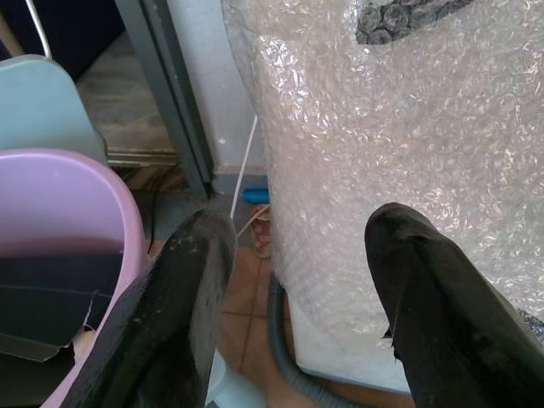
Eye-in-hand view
Between the spot at pixel (89,126) and the spot at pixel (231,145), what's closest to the camera?
Answer:
spot at pixel (89,126)
Compute the depth of the spot at pixel (178,191) in camera coordinates. In meters, please.
Answer:
1.082
is the camera less than 0.2 m away from the spot at pixel (29,262)
(yes/no)
Answer:
No
I want to know how far the spot at pixel (334,397) is from the camera. In meters, please.
Answer:
0.738
Which is the more distant of the spot at pixel (504,78) and the spot at pixel (226,373)?
Answer:
spot at pixel (226,373)
